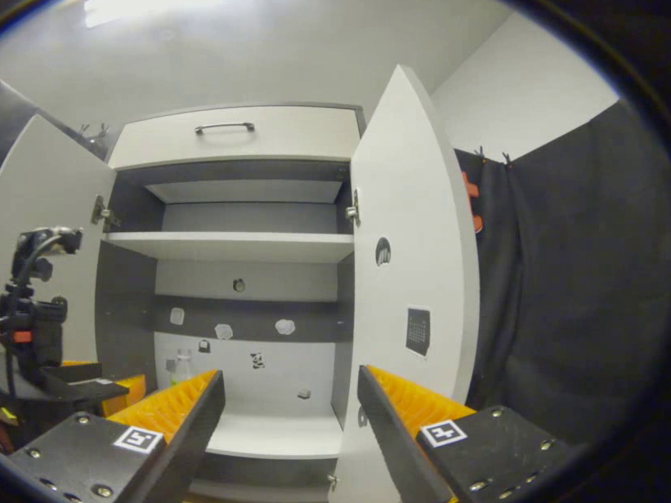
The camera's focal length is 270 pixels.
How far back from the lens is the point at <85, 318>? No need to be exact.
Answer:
275 millimetres.
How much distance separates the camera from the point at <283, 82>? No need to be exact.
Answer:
1655 millimetres.
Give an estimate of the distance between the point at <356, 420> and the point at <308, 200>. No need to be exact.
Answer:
571 millimetres.
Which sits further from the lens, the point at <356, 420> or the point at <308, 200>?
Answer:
The point at <308, 200>.
